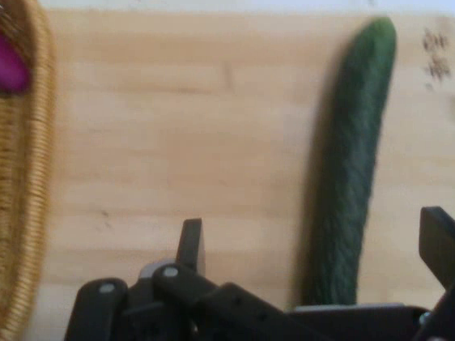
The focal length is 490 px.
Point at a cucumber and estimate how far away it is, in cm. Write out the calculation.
Pixel: (361, 87)
Edges: (324, 157), (374, 165)
Apparent size = √((374 - 324)² + (165 - 157)²) = 51 px
Actual size ≈ 3.2 cm
Distance from the camera = focal length × actual size / apparent size = 490 × 3.2 / 51 = 30.7 cm
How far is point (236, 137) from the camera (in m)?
0.350
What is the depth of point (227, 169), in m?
0.344
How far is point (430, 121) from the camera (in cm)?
35.3
